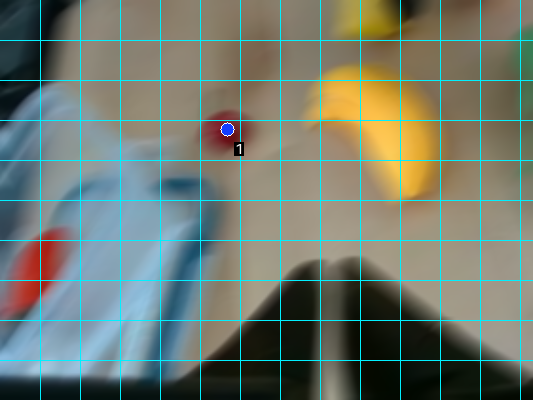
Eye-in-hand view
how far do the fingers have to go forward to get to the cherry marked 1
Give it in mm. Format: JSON {"value_mm": 222}
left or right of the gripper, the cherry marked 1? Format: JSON {"value": "left"}
